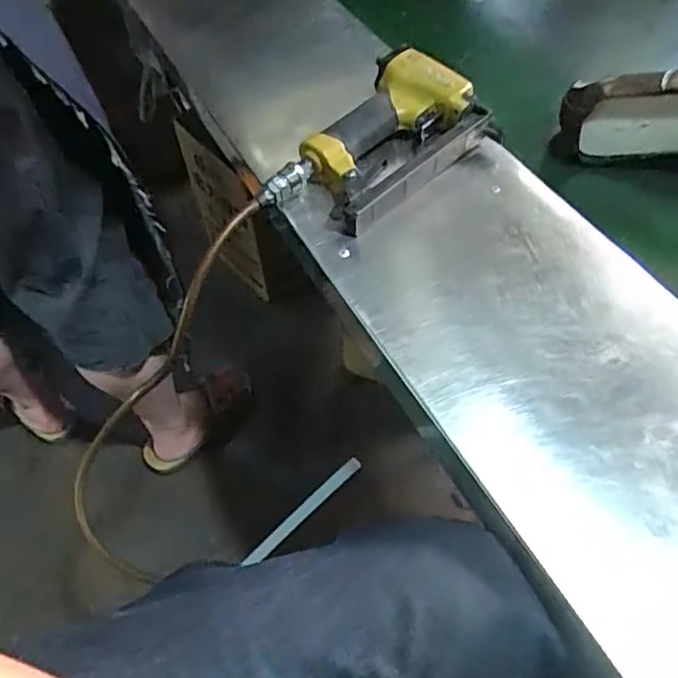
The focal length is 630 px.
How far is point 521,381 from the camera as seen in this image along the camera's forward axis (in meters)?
0.45

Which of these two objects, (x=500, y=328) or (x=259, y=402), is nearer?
(x=500, y=328)

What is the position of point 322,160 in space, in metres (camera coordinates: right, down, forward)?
(-0.015, -0.160, 0.561)

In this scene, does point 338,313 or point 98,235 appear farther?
point 338,313

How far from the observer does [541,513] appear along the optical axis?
0.40 meters

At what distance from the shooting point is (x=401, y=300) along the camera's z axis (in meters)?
0.50

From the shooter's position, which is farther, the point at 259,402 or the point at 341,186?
the point at 259,402

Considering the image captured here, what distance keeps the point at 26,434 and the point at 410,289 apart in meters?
0.96

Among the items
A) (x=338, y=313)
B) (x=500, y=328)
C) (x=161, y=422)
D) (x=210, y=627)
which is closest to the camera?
(x=210, y=627)

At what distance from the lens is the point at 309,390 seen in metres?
1.26

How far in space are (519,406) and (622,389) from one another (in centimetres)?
7.9

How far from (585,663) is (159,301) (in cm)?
67.1

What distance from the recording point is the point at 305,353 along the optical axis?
1253 mm

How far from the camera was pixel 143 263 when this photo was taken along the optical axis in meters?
0.81

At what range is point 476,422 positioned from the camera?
1.420 ft

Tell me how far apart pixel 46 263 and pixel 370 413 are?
2.250 ft

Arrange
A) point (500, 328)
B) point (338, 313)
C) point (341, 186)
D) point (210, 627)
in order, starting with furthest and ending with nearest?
point (338, 313) > point (341, 186) > point (500, 328) > point (210, 627)

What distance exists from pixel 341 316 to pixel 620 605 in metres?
0.91

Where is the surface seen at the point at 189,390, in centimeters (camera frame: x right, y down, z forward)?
(-29.0, 9.9, 122.1)

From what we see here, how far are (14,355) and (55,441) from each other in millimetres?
285

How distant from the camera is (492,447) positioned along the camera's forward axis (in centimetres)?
42.2

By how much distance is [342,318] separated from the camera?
124.2 cm

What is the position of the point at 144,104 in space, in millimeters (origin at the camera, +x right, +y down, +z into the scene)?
(-441, -531, 1418)
